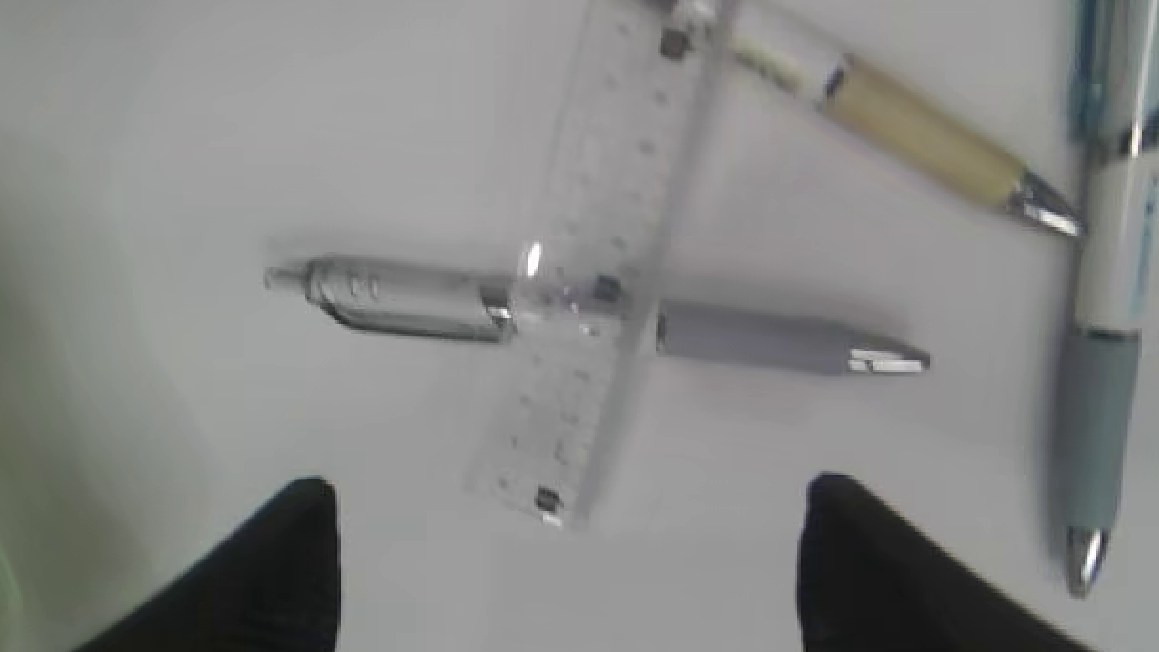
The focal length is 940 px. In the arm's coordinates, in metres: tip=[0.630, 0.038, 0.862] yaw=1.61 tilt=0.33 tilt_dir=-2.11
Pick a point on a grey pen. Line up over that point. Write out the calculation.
Grey pen: at (759, 336)
Where the gripper would land: (678, 361)
Error right in the image ≈ 0.017 m
Error up in the image ≈ 0.009 m
Image right, in the arm's axes = (cos(yaw), sin(yaw)) = (cos(1.61), sin(1.61)) = (-0.039, 0.999)
Image up, in the arm's axes = (-sin(yaw), cos(yaw)) = (-0.999, -0.039)
Move = error right * image right + error up * image up = 0.017 * (-0.039, 0.999) + 0.009 * (-0.999, -0.039) = (-0.010, 0.017) m
Target = tip + move = (0.630, 0.038) + (-0.010, 0.017) = (0.620, 0.055) m
Distance to move = sqrt((-0.010)^2 + 0.017^2) = 0.01972 m
Lined up to begin with (within 0.02 m)? 0.01972 < 0.02, so yes
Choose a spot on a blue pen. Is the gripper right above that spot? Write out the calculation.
Blue pen: at (1106, 307)
Where the gripper would land: (678, 361)
Error right in the image ≈ 0.081 m
Error up in the image ≈ 0.019 m
Image right, in the arm's axes = (cos(yaw), sin(yaw)) = (cos(1.61), sin(1.61)) = (-0.039, 0.999)
Image up, in the arm's axes = (-sin(yaw), cos(yaw)) = (-0.999, -0.039)
Move = error right * image right + error up * image up = 0.081 * (-0.039, 0.999) + 0.019 * (-0.999, -0.039) = (-0.022, 0.080) m
Target = tip + move = (0.630, 0.038) + (-0.022, 0.080) = (0.608, 0.118) m
Distance to move = sqrt((-0.022)^2 + 0.080^2) = 0.083 m
Lined up (within 0.02 m)? 0.083 >= 0.02, so no
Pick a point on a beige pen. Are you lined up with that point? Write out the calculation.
Beige pen: at (904, 128)
Where the gripper would land: (678, 361)
Error right in the image ≈ 0.043 m
Error up in the image ≈ 0.052 m
Image right, in the arm's axes = (cos(yaw), sin(yaw)) = (cos(1.61), sin(1.61)) = (-0.039, 0.999)
Image up, in the arm's axes = (-sin(yaw), cos(yaw)) = (-0.999, -0.039)
Move = error right * image right + error up * image up = 0.043 * (-0.039, 0.999) + 0.052 * (-0.999, -0.039) = (-0.054, 0.041) m
Target = tip + move = (0.630, 0.038) + (-0.054, 0.041) = (0.576, 0.079) m
Distance to move = sqrt((-0.054)^2 + 0.041^2) = 0.068 m
Lined up (within 0.02 m)? 0.068 >= 0.02, so no
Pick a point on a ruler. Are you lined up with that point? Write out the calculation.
Ruler: at (614, 195)
Where the gripper would land: (678, 361)
Error right in the image ≈ -0.016 m
Error up in the image ≈ 0.038 m
Image right, in the arm's axes = (cos(yaw), sin(yaw)) = (cos(1.61), sin(1.61)) = (-0.039, 0.999)
Image up, in the arm's axes = (-sin(yaw), cos(yaw)) = (-0.999, -0.039)
Move = error right * image right + error up * image up = -0.016 * (-0.039, 0.999) + 0.038 * (-0.999, -0.039) = (-0.037, -0.017) m
Target = tip + move = (0.630, 0.038) + (-0.037, -0.017) = (0.593, 0.021) m
Distance to move = sqrt((-0.037)^2 + (-0.017)^2) = 0.041 m
Lined up (within 0.02 m)? 0.041 >= 0.02, so no
